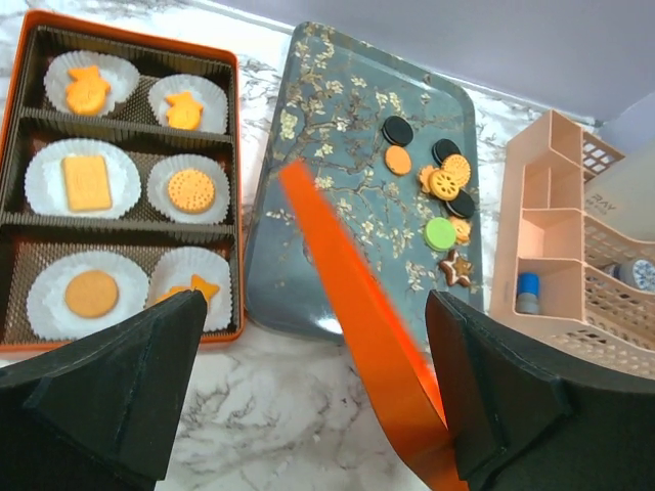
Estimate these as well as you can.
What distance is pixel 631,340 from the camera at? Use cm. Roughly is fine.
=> 61cm
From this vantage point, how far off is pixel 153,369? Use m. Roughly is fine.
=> 0.11m
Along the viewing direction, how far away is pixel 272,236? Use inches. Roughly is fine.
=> 18in
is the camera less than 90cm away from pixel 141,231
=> Yes
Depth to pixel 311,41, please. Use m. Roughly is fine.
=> 0.57m
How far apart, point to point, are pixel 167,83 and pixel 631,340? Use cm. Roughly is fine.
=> 75cm
